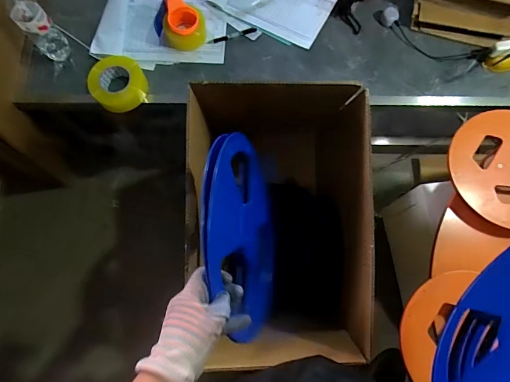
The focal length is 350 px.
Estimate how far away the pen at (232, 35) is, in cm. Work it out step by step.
Opposite edges: (207, 43), (257, 28)
Physical size across the view ≈ 14.1 cm
Size in the image = √((257 - 207)² + (43 - 28)²) = 52 px
Distance = focal length · physical size / size in the image = 350 · 14.1 / 52 = 94.9 cm
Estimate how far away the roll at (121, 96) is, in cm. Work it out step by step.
Opposite edges: (87, 84), (148, 84)
Physical size across the view ≈ 16.0 cm
Size in the image = 148 - 87 = 61 px
Distance = focal length · physical size / size in the image = 350 · 16.0 / 61 = 91.8 cm
